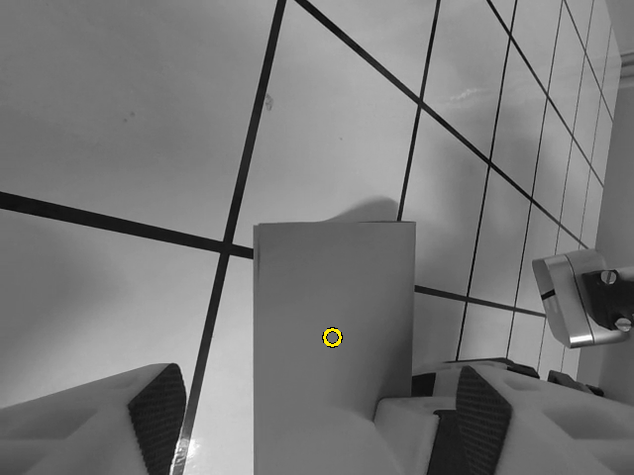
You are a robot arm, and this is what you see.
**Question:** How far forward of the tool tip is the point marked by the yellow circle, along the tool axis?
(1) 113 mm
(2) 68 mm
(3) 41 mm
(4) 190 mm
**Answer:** (2)

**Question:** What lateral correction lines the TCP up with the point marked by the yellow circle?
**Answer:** right 6 mm

